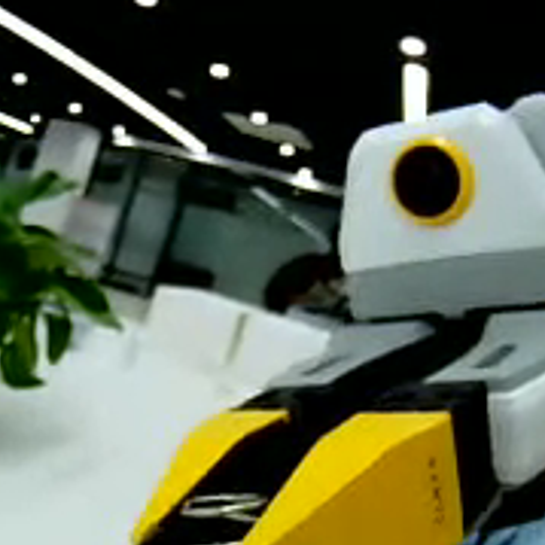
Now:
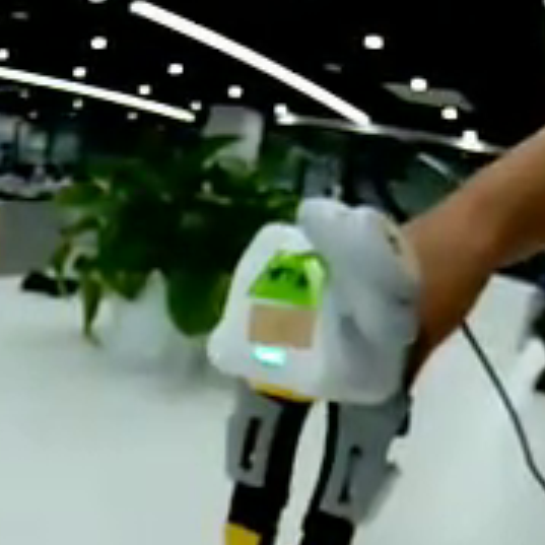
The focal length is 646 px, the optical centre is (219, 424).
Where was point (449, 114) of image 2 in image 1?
[286, 150]
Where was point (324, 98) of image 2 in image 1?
[162, 123]
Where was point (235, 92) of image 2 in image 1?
[76, 109]
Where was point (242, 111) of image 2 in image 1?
[80, 128]
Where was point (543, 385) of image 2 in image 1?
hidden
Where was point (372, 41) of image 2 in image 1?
[219, 69]
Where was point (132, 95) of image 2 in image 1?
out of view
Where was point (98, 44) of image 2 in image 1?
out of view
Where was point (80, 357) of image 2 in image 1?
out of view
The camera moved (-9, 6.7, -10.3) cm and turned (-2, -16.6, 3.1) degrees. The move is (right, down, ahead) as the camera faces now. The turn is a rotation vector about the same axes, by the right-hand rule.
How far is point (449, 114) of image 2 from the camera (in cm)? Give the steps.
Same point in image 1: (286, 150)
Lens distortion: too large to triangulate
Depth: about 527.8 cm
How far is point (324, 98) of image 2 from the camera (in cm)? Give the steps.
Same point in image 1: (162, 123)
Lens distortion: too large to triangulate
Depth: about 546.2 cm
